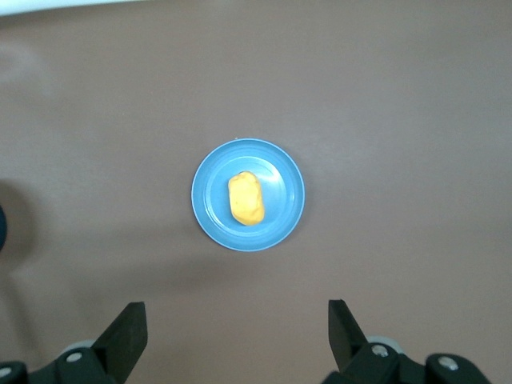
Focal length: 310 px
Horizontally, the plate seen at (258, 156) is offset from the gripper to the right.
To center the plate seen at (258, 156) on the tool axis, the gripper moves 1.6cm right and 8.0cm up.
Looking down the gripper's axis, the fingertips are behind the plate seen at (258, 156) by 39.7cm.
